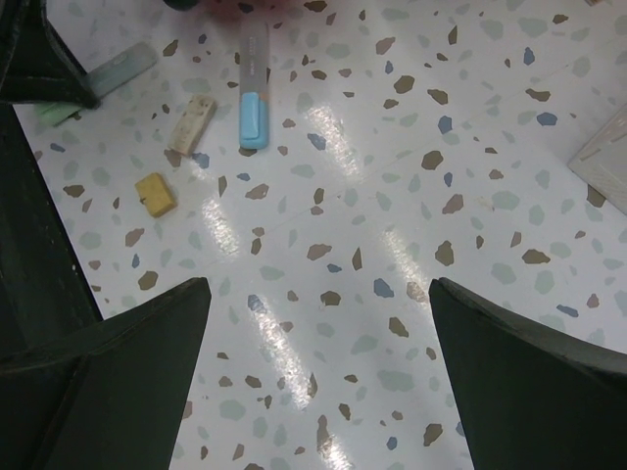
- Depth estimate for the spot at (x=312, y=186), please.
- 32.4 cm
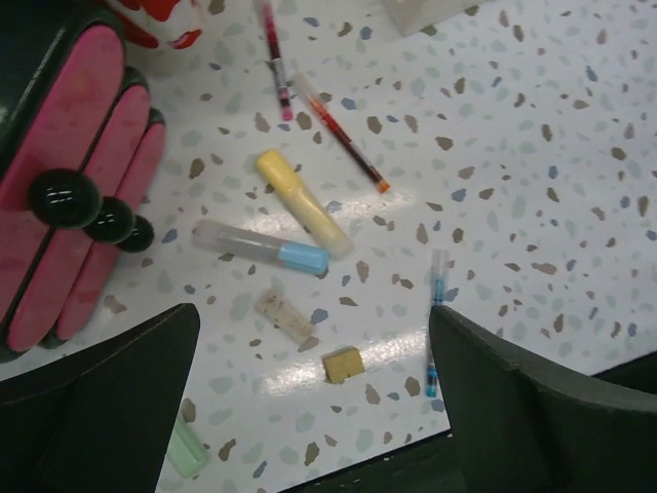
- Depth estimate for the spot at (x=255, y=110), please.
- 37.7 cm
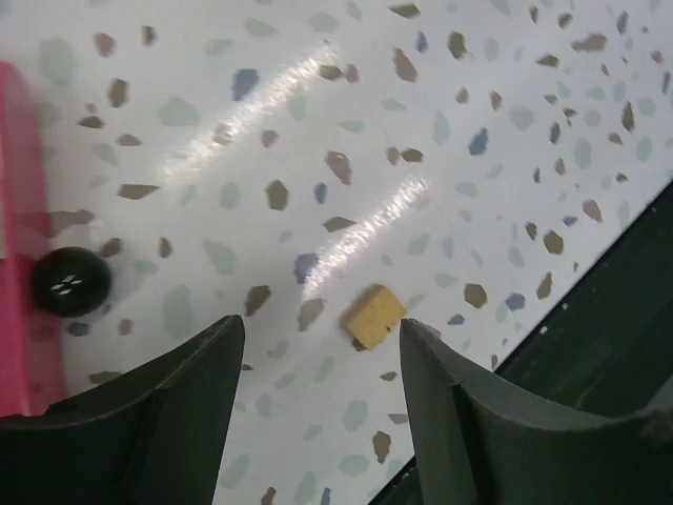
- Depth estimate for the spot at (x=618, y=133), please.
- 29.3 cm
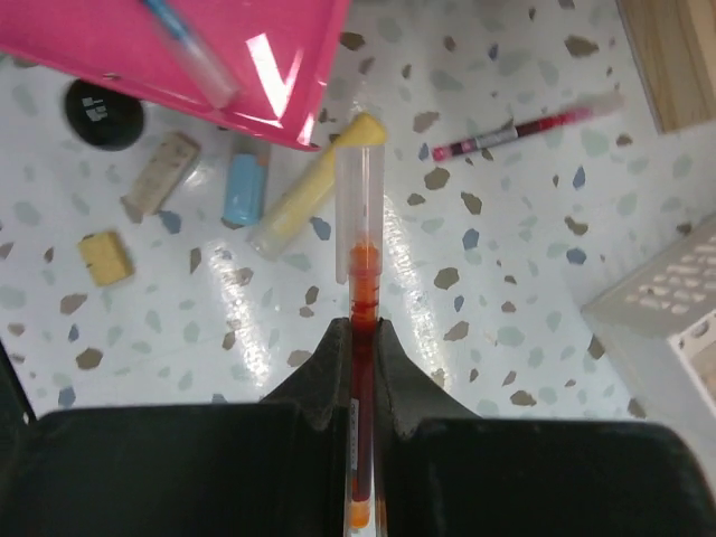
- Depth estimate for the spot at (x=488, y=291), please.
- 32.2 cm
